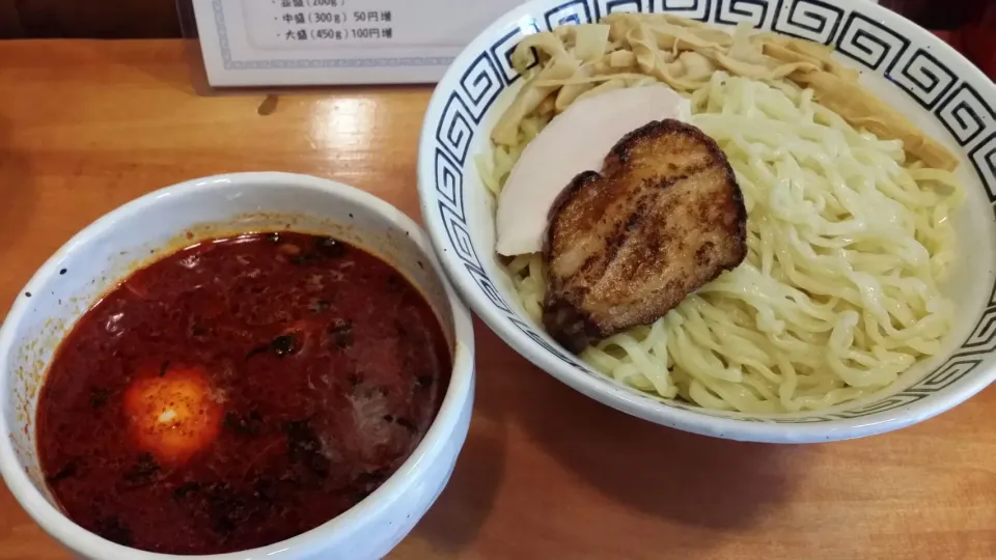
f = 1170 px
<question>Could you estimate how far the grilled chashu pork slice is from the camera? Use a full sentence.</question>
<answer>The grilled chashu pork slice appears at a camera distance of 403 millimeters.</answer>
<question>How far is pixel (513,218) to the grilled chashu pork slice at (640,233)? Use a full sentence.</question>
<answer>The real-world distance between pixel (513,218) and the grilled chashu pork slice at (640,233) is approximately 53 millimeters.</answer>
<question>Find the distance between pixel (273,403) and the camera. Use a full sentence.</question>
<answer>The distance from the camera to pixel (273,403) is 380 millimeters.</answer>
<question>Could you work out the distance between pixel (260,351) and pixel (273,403)? Use a full sentence.</question>
<answer>The estimated distance from pixel (273,403) to pixel (260,351) is 21 millimeters.</answer>
<question>From the camera, how far is pixel (882,211)? Use a full sentence.</question>
<answer>Relative to the camera, pixel (882,211) sits at a depth of 444 millimeters.</answer>
<question>Find the depth of pixel (513,218). Use a full sentence.</question>
<answer>The estimated depth of pixel (513,218) from the camera is 432 millimeters.</answer>
